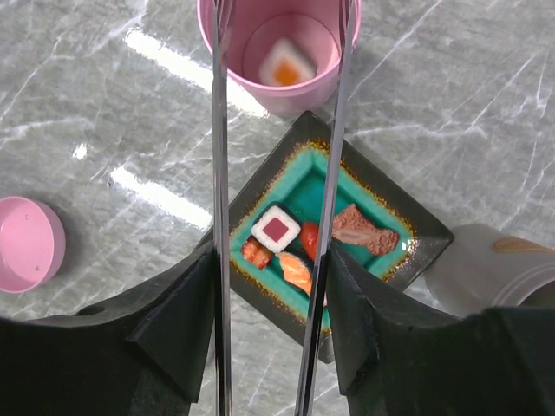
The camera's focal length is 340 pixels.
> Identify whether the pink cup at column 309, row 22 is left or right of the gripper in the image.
Right
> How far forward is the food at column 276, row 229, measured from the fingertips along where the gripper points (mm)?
132 mm
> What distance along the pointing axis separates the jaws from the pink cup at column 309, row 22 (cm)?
29.6 cm
